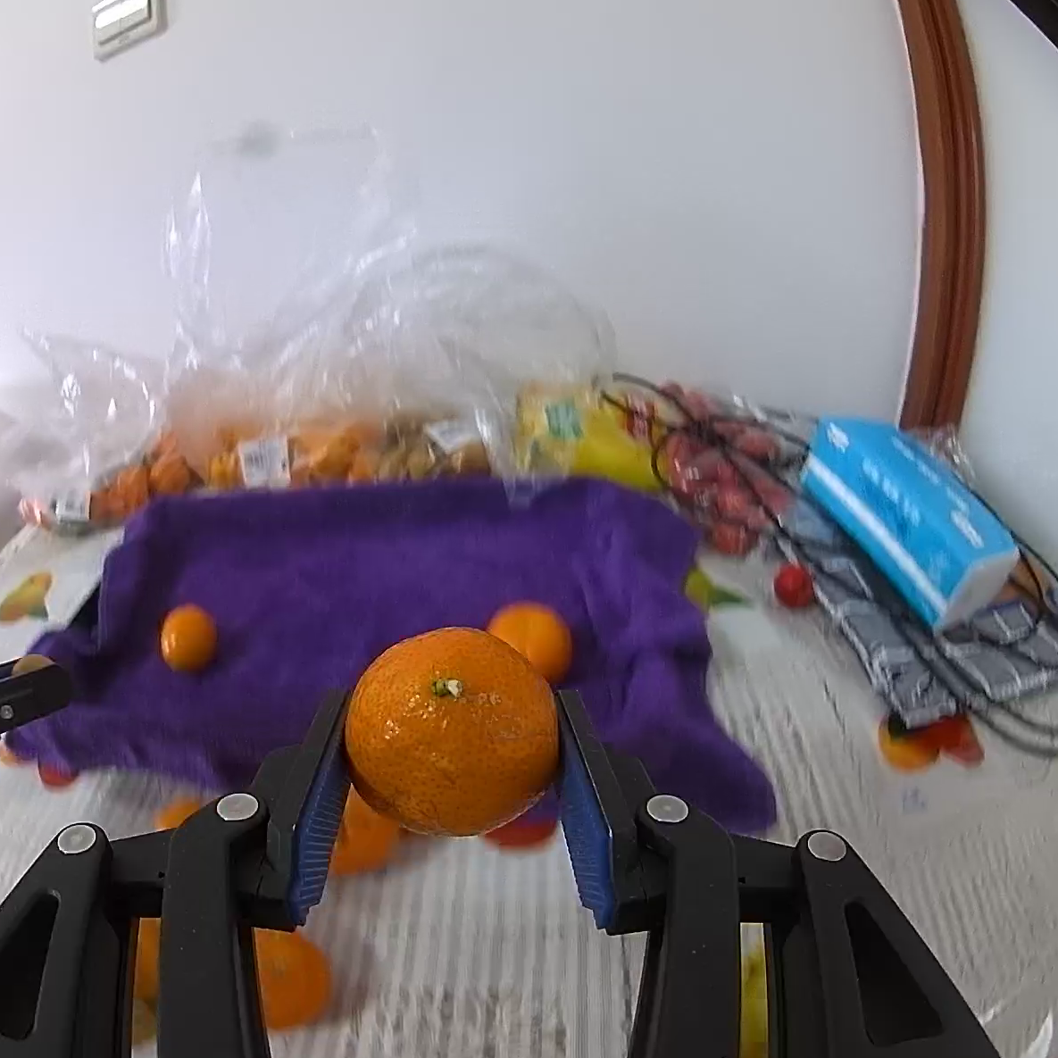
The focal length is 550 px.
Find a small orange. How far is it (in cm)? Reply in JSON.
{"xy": [529, 627], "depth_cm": 24.9}
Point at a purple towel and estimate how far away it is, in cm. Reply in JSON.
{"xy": [310, 578], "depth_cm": 34.4}
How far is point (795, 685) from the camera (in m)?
0.240
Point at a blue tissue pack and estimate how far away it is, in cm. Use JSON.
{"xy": [886, 490], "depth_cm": 25.9}
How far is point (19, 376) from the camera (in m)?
0.514
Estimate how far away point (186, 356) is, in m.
0.263
